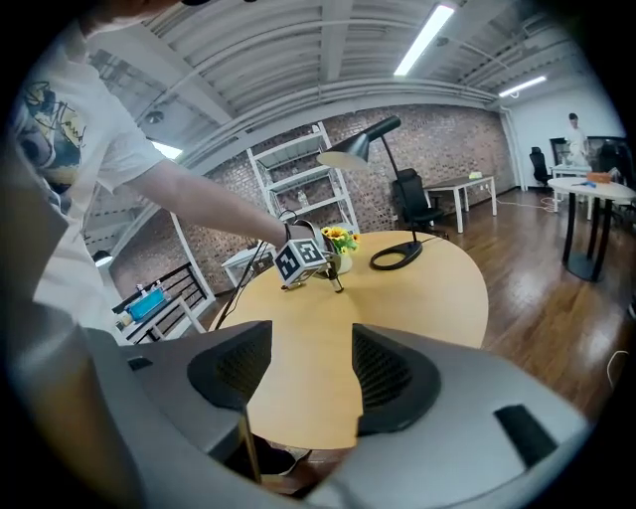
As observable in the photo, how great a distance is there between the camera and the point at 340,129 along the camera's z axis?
83.06 inches

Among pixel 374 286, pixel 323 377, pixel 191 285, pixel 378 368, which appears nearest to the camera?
pixel 378 368

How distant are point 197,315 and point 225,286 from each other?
2.810 ft

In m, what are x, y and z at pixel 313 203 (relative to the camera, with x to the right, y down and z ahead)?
(-0.010, -0.792, 2.463)

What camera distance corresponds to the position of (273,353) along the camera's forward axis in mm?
306

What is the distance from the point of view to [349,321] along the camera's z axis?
0.325 meters

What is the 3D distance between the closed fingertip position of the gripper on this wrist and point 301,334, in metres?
0.281

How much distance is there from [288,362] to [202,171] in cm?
340.1

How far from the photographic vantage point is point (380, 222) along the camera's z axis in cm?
252.6

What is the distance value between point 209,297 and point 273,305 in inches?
131.40

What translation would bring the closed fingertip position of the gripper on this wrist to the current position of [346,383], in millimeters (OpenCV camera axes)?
(60, 165, 88)

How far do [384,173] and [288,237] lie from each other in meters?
2.648

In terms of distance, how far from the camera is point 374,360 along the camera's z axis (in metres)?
0.068

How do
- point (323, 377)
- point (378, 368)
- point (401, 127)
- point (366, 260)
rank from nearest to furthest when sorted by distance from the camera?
point (378, 368) < point (323, 377) < point (366, 260) < point (401, 127)

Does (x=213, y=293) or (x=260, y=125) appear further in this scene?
(x=213, y=293)

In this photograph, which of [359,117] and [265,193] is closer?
[265,193]

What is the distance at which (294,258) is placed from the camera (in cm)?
30.0

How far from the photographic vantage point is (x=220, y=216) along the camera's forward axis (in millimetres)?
284

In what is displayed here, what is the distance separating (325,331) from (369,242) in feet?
1.818

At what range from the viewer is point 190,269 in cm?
274.0

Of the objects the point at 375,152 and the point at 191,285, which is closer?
the point at 375,152

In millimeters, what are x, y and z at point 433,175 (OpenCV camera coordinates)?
(2283, -1426, 2237)

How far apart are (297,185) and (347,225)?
1039 mm

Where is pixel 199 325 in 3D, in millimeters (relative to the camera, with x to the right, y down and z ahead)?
(-1335, 879, 1383)

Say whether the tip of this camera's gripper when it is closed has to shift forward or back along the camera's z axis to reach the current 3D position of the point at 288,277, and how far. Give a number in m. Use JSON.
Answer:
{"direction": "forward", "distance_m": 0.208}

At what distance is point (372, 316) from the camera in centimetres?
31.1

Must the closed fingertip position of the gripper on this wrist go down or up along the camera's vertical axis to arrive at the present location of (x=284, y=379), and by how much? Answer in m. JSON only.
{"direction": "down", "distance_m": 0.196}
